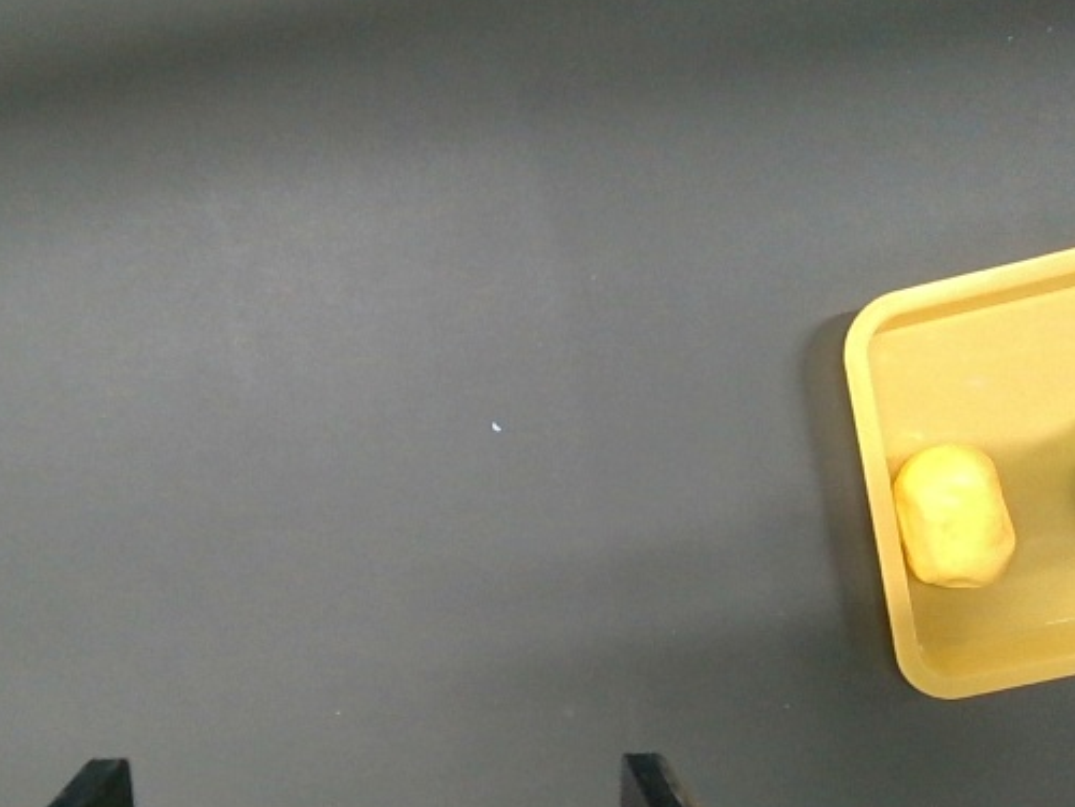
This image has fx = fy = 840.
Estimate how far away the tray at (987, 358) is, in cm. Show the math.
Actual size ≈ 25.9 cm
Edges: (974, 275), (1041, 680)
Size in the image = sqrt((1041 - 974)^2 + (680 - 275)^2) = 411 px
Distance = focal length * actual size / size in the image = 840 * 25.9 / 411 = 52.9 cm
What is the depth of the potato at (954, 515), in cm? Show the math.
Actual size ≈ 8.6 cm
Edges: (939, 445), (969, 586)
Size in the image = sqrt((969 - 939)^2 + (586 - 445)^2) = 144 px
Distance = focal length * actual size / size in the image = 840 * 8.6 / 144 = 50.2 cm
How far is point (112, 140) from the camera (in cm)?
53.7
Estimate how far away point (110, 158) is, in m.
0.538
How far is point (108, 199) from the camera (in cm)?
54.1
